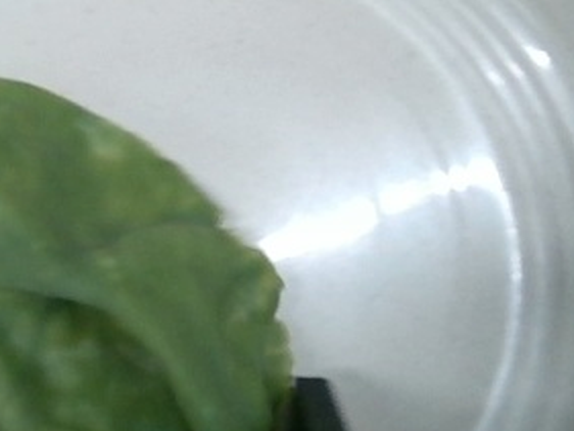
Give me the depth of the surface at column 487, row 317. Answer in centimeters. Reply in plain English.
From where the picture was taken, the surface at column 487, row 317 is about 17.3 cm away.
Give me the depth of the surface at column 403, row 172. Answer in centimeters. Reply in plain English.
From where the picture was taken, the surface at column 403, row 172 is about 17.7 cm away.
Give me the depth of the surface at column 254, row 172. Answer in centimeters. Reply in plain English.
From where the picture was taken, the surface at column 254, row 172 is about 17.1 cm away.
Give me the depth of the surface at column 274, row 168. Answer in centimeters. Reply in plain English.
From where the picture was taken, the surface at column 274, row 168 is about 17.2 cm away.
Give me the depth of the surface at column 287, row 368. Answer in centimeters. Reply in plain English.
From where the picture was taken, the surface at column 287, row 368 is about 15.5 cm away.
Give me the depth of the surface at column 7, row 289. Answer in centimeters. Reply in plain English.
From where the picture was taken, the surface at column 7, row 289 is about 13.6 cm away.
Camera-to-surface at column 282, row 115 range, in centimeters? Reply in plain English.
Looking through the camera, the surface at column 282, row 115 is about 17.5 cm away.
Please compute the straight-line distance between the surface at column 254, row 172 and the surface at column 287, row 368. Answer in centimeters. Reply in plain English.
A string stretched from the surface at column 254, row 172 to the surface at column 287, row 368 would measure 4.2 cm.
